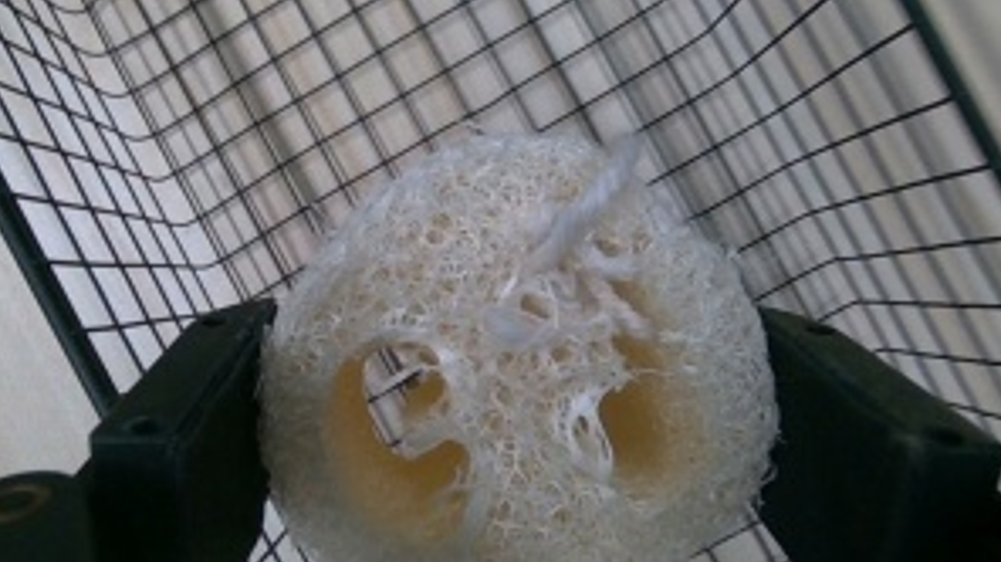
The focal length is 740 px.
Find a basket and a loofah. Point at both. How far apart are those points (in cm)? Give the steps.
Basket: pixel (201, 55), depth ≈ 20.1 cm
Loofah: pixel (519, 407), depth ≈ 7.2 cm
Difference across the image ≈ 10.5 cm
Depth difference = 20.1 − 7.2 = 12.9 cm
Straight-line distance = √(difference across the image² + depth difference²) = √(10.5² + 12.9²) = 16.6 cm
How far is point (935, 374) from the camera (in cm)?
19.0
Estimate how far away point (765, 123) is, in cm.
19.1
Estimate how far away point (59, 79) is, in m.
0.205
